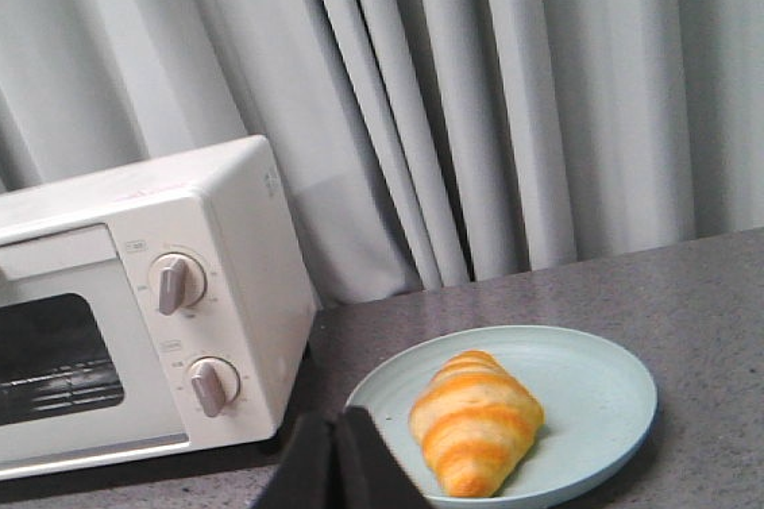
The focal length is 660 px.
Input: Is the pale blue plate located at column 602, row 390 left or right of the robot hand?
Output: Right, as far as I can tell.
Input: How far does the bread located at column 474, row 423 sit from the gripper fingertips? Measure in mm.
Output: approx 290 millimeters
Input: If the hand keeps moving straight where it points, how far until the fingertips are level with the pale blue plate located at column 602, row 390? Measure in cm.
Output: That'd be 29.0 centimeters.
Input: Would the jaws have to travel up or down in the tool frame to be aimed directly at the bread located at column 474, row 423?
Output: It's down in the gripper's frame.
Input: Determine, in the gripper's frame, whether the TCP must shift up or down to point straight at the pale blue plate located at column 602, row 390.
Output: It's down.
